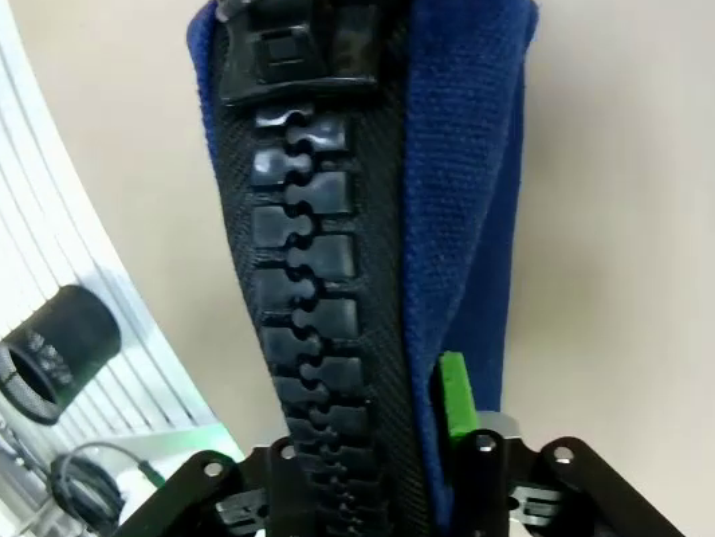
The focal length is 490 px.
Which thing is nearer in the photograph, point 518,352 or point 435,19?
point 435,19

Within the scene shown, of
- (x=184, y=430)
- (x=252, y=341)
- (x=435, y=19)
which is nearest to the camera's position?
(x=435, y=19)

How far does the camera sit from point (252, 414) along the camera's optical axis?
0.209 metres

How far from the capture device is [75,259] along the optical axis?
0.372 m

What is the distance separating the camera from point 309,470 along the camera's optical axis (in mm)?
81

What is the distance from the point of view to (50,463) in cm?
53.7

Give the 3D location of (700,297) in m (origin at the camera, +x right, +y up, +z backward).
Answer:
(0.123, -0.010, -0.146)

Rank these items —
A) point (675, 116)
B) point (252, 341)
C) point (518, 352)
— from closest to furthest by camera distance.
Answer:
point (675, 116) < point (518, 352) < point (252, 341)

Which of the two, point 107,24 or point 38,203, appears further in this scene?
point 38,203

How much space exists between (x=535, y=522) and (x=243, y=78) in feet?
0.352

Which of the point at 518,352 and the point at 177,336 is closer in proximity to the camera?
the point at 518,352

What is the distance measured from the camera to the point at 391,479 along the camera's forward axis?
7.8 centimetres

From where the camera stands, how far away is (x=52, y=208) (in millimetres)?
352

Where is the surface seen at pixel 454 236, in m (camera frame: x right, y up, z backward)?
(0.014, 0.005, -0.070)

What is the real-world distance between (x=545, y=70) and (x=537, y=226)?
4.9 cm

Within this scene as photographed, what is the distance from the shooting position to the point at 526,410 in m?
0.180

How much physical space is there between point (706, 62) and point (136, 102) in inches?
7.43

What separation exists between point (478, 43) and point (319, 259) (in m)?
0.038

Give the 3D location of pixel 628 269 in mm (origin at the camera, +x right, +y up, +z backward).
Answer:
(91, 0, -148)

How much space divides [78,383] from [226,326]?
0.254 metres

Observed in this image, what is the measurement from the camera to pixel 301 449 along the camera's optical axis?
3.12 inches

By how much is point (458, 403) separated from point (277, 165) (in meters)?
0.072

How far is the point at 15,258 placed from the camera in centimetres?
38.7
